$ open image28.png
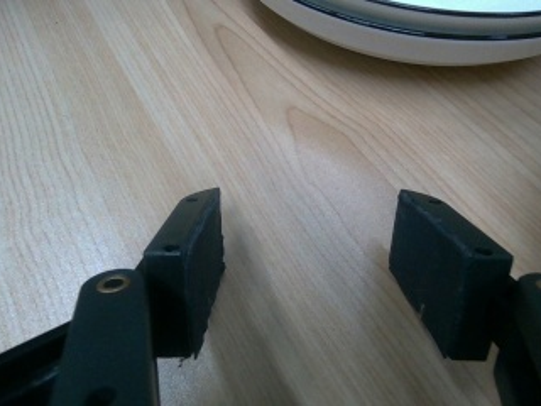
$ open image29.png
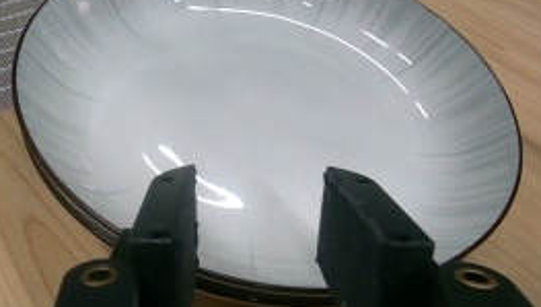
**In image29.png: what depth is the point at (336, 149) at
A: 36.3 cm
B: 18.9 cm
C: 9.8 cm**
B: 18.9 cm

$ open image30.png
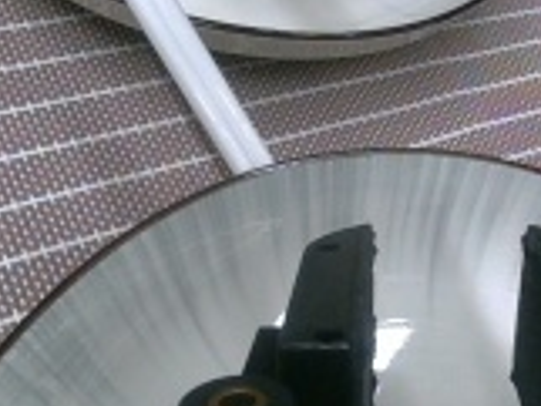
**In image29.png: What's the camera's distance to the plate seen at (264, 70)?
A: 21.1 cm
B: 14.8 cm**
A: 21.1 cm

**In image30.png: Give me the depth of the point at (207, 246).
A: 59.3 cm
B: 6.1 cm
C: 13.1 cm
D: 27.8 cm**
C: 13.1 cm

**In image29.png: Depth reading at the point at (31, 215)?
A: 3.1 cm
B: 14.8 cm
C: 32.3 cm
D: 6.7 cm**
B: 14.8 cm

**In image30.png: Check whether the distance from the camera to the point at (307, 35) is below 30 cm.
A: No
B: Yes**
B: Yes

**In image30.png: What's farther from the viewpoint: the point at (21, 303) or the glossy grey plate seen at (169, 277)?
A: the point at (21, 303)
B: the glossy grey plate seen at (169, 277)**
A: the point at (21, 303)

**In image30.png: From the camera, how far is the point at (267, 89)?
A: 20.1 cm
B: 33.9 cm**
A: 20.1 cm

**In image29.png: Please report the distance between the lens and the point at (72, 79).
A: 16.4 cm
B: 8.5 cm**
A: 16.4 cm

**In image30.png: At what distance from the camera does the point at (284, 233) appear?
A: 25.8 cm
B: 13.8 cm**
B: 13.8 cm

